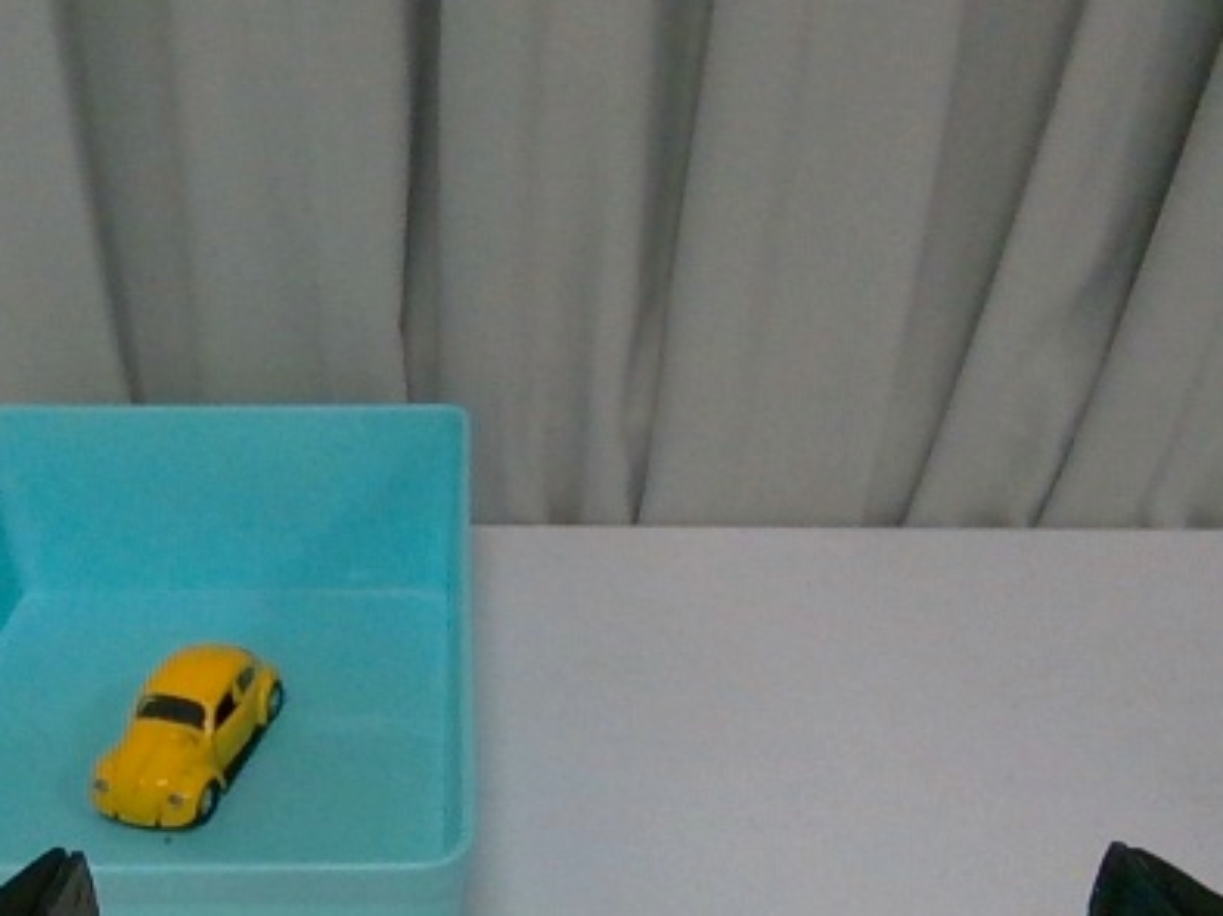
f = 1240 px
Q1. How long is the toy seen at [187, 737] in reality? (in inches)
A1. 3 inches

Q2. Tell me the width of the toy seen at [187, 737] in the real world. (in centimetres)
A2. 4 centimetres

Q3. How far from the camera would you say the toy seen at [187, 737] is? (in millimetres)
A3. 457 millimetres

